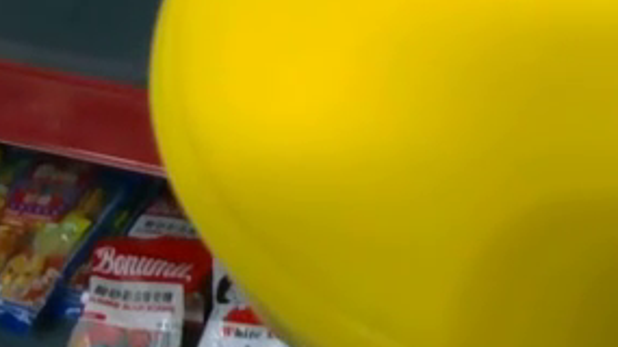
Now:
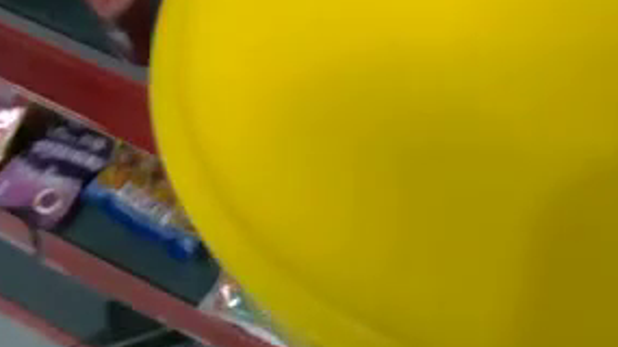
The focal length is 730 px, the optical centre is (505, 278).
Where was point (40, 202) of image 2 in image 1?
out of view
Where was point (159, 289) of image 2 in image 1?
out of view
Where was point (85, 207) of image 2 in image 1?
out of view
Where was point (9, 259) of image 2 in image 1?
out of view
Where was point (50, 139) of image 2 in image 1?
out of view
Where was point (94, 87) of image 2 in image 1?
out of view
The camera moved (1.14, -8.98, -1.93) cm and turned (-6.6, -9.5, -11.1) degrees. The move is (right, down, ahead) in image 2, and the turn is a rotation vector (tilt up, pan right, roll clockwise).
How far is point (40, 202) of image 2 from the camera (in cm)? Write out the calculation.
Same point in image 1: out of view, so can't triangulate
Depth by eye ≈ 82.2 cm
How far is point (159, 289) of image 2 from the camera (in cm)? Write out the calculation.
Same point in image 1: out of view, so can't triangulate
Depth by eye ≈ 78.3 cm
